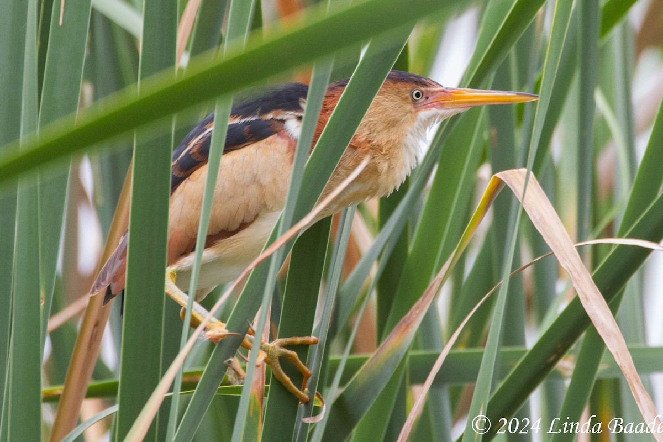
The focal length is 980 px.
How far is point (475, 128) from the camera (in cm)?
49.5
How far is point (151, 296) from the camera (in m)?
0.370
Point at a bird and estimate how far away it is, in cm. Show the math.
Pixel: (269, 179)
Edges: (106, 299), (531, 93)
Size in the image = √((531 − 106)² + (299 − 93)²) = 472 px
True size ≈ 26.0 cm
Distance from the camera = focal length × true size / size in the image = 980 × 26.0 / 472 = 54.0 cm
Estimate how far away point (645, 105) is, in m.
0.750
